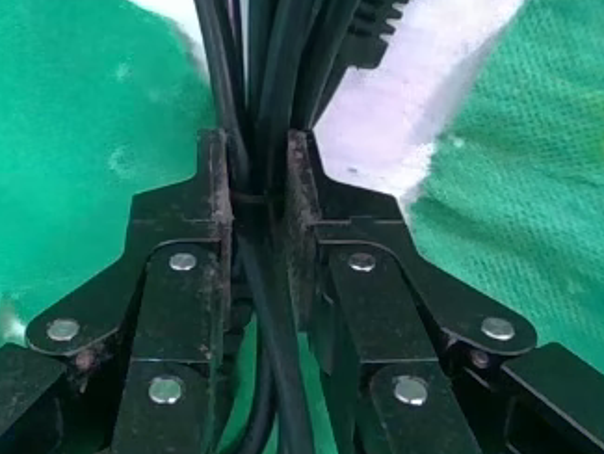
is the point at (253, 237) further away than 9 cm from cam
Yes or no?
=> Yes
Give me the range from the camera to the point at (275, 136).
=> 16 cm
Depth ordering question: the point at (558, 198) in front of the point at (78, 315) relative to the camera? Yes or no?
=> No
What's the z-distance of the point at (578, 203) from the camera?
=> 22 cm
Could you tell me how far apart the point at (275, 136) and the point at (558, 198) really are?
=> 9 cm
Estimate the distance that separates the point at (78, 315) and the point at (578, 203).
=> 15 cm
